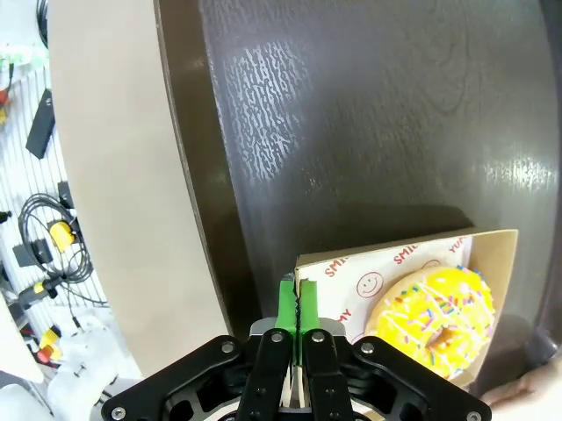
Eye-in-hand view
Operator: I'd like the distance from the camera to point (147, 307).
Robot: 48.3cm
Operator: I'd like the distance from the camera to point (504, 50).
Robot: 32.1cm
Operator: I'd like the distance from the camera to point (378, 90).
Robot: 35.3cm
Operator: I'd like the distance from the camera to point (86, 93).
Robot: 37.8cm
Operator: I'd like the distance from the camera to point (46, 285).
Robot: 61.8cm
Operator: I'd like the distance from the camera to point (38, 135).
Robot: 53.2cm
